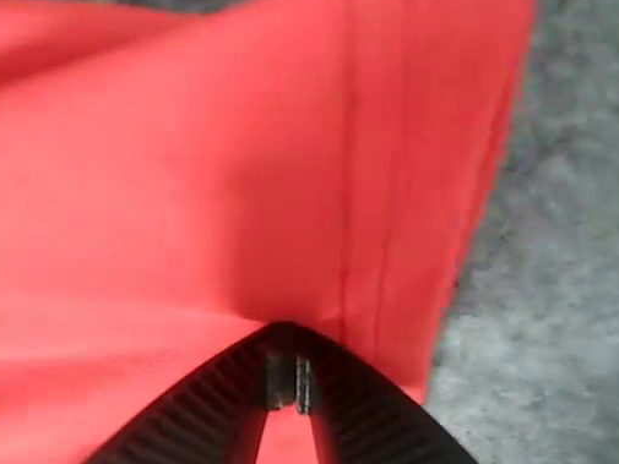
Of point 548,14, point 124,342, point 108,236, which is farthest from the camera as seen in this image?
point 124,342

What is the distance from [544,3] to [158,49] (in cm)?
5.2

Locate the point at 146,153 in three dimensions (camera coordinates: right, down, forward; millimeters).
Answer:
(-25, -12, 88)

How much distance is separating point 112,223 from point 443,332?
0.221ft

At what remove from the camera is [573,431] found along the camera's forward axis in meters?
0.13

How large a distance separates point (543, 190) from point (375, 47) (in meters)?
0.04

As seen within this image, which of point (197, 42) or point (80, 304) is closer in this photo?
point (197, 42)

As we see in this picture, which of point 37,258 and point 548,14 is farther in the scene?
point 37,258

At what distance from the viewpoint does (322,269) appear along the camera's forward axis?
10.3 centimetres

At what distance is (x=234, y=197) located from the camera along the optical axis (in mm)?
93

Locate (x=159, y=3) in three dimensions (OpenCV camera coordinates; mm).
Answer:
(-20, -31, 77)

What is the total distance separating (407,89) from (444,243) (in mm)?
30

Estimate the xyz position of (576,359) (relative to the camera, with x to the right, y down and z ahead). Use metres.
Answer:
(0.057, 0.027, 0.115)

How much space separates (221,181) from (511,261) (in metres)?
0.05

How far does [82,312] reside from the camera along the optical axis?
110 mm

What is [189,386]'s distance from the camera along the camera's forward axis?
10.2 cm

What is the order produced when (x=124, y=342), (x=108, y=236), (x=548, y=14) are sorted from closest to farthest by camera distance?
(x=548, y=14)
(x=108, y=236)
(x=124, y=342)

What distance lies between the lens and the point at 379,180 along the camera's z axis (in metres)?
0.09

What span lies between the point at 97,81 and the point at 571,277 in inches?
3.41

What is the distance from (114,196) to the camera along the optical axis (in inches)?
3.66

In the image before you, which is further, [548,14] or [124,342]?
[124,342]

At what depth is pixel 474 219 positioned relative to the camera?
9.4 cm

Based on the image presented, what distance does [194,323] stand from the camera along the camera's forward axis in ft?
0.37
